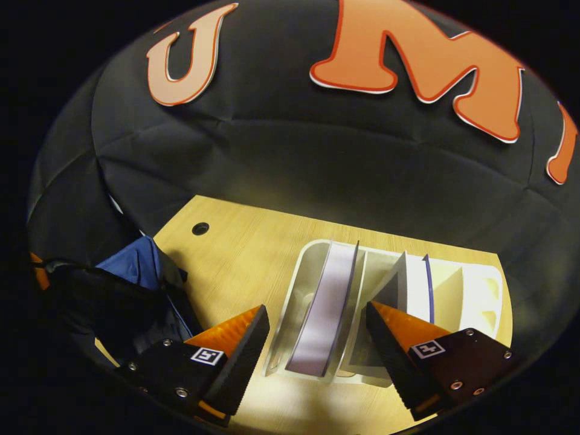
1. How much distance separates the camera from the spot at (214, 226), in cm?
About 55.0 cm
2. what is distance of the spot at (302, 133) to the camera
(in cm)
About 33.0 cm
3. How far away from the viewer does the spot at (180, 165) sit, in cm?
About 52.1 cm
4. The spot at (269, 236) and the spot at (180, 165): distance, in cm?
About 37.7 cm
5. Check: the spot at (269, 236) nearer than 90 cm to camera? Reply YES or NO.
YES
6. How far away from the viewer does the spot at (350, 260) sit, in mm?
About 184 mm
